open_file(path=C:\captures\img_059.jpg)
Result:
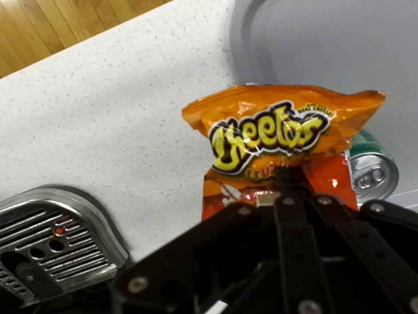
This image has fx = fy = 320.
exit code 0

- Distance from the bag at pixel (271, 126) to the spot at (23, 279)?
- Taking depth into account, the spot at (23, 279) and the bag at pixel (271, 126) are 44.2 cm apart.
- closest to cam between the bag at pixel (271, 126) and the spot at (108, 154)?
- Comparing how far the bag at pixel (271, 126) and the spot at (108, 154) are from the camera, the nearer is the bag at pixel (271, 126).
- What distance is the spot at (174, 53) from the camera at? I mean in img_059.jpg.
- Along the camera's viewing axis, the spot at (174, 53) is 32.5 cm out.
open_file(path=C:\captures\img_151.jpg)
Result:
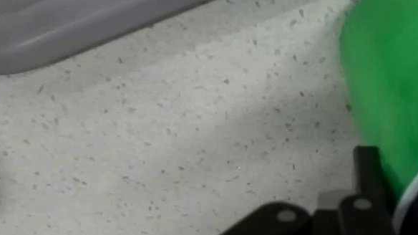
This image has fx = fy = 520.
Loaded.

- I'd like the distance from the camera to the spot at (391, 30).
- The spot at (391, 30) is at a depth of 17.6 cm.
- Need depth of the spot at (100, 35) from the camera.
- The range from the camera to the spot at (100, 35) is 22.1 cm.
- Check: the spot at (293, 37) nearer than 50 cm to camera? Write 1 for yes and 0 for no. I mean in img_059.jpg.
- 1
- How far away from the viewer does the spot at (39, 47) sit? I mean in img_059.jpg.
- Measured from the camera, the spot at (39, 47) is 122.7 cm away.
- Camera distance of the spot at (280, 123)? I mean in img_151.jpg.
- The depth of the spot at (280, 123) is 26.3 cm.
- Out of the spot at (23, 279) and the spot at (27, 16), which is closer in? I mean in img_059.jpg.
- From the camera's viewpoint, the closer of the spot at (23, 279) and the spot at (27, 16) is the spot at (23, 279).
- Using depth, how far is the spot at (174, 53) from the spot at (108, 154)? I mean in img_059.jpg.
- The straight-line distance between the spot at (174, 53) and the spot at (108, 154) is 14.7 cm.
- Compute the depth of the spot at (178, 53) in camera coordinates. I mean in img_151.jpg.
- Seen from the camera, the spot at (178, 53) lies at a depth of 24.4 cm.
